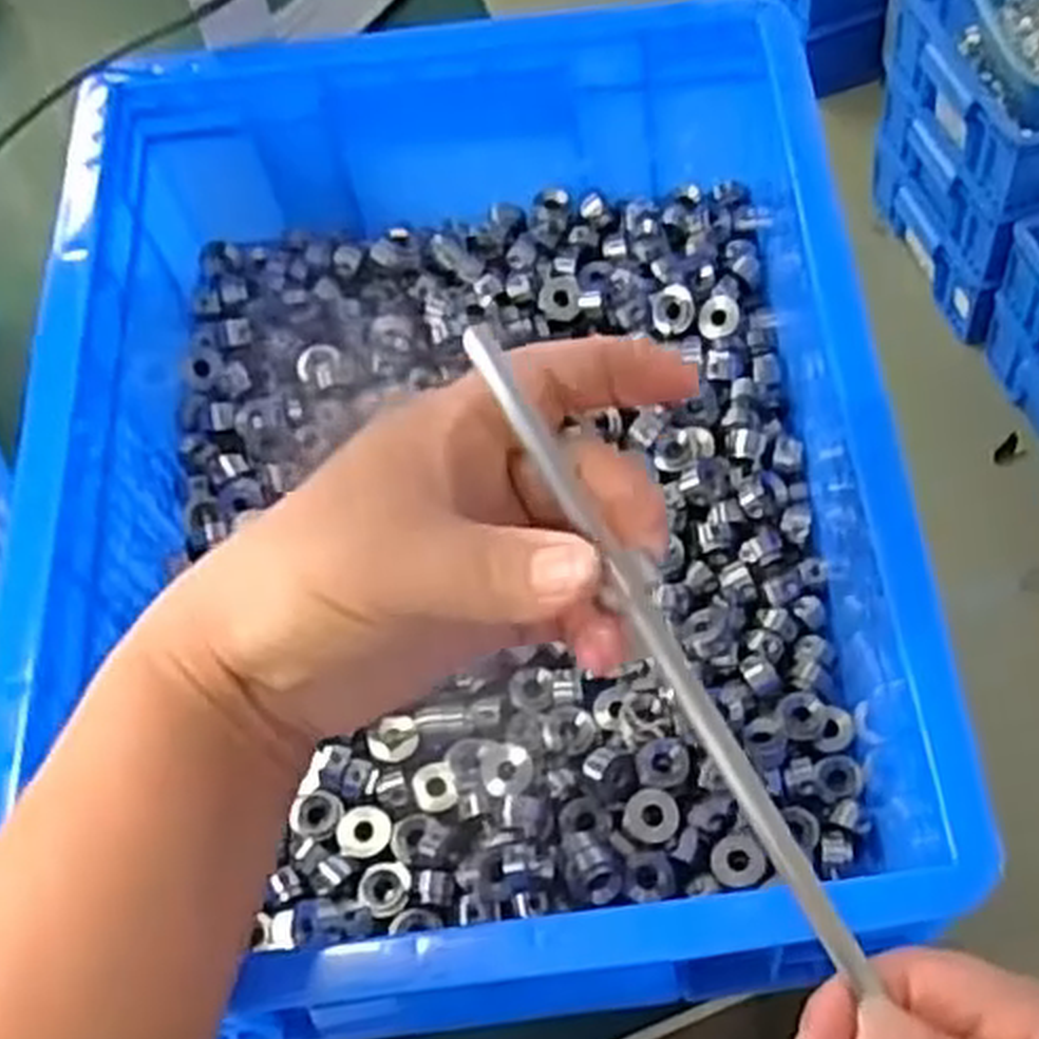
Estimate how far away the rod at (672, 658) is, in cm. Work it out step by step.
Edges: (475, 326), (869, 994)
Actual size ≈ 19.9 cm
Size in the image = √((869 − 475)² + (994 − 326)²) = 776 px
Focal length ≈ 1190 px
Distance from the camera = focal length × actual size ÷ size in the image = 1190 × 19.9 ÷ 776 = 30.5 cm
